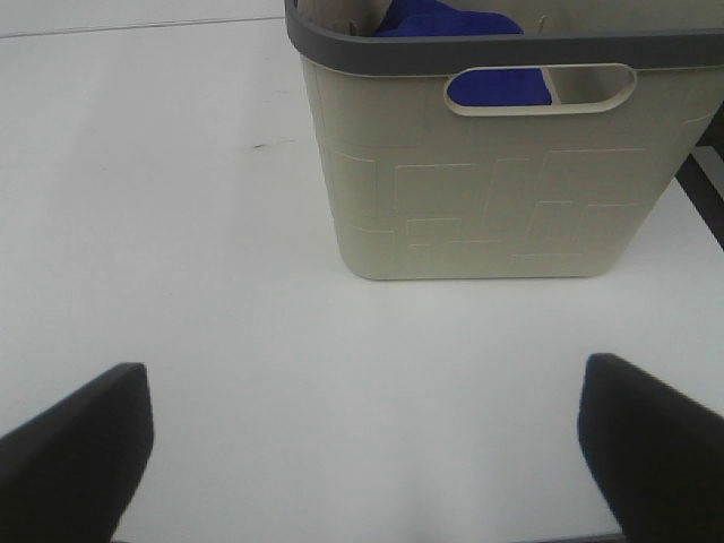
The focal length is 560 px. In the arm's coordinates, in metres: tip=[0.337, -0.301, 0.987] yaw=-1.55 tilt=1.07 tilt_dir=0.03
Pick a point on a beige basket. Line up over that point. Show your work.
Beige basket: pixel (498, 170)
Going straight down, the gripper lands: below the image
Error right in the image ≈ 0.081 m
Error up in the image ≈ 0.192 m
Image right, in the arm's axes = (cos(yaw), sin(yaw)) = (cos(-1.55), sin(-1.55)) = (0.021, -1.000)
Image up, in the arm's axes = (-sin(yaw), cos(yaw)) = (1.000, 0.021)
Move = error right × image right + error up × image up = 0.081 × (0.021, -1.000) + 0.192 × (1.000, 0.021) = (0.194, -0.077) m
Target = tip + move = (0.337, -0.301) + (0.194, -0.077) = (0.531, -0.378) m
Distance to move = √(0.194² + (-0.077)²) = 0.209 m
Lined up already (within 0.02 m)? 0.209 ≥ 0.02, so no
